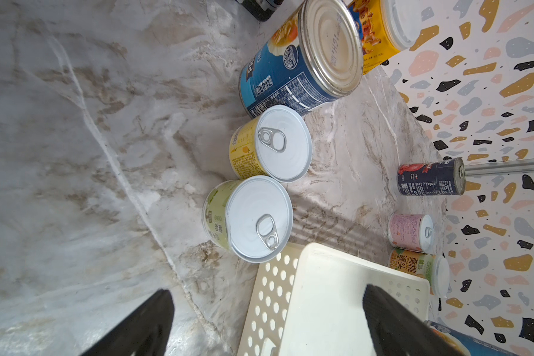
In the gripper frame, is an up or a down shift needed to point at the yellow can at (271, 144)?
up
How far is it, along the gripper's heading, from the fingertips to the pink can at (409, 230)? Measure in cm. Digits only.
26.7
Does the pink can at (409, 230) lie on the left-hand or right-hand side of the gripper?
right
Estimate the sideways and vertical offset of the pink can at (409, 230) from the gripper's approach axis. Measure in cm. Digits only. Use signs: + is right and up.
[29.2, -17.7]
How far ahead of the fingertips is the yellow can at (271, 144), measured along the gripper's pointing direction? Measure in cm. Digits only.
12.9
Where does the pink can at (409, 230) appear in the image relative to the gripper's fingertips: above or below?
above
